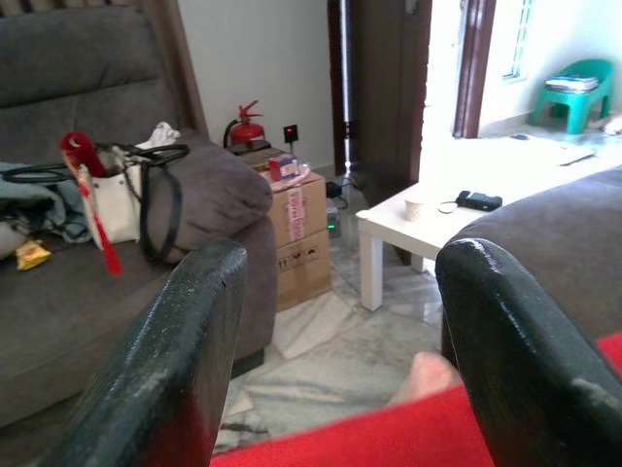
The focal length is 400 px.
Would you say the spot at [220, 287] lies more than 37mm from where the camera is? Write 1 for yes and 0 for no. 1
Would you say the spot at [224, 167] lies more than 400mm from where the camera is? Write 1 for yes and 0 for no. 1
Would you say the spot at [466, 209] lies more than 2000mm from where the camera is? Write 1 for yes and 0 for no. 0
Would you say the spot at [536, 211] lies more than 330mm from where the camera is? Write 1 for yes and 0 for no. 1
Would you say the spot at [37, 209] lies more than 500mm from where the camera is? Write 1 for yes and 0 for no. 1
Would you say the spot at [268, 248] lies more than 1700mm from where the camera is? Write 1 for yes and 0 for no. 0
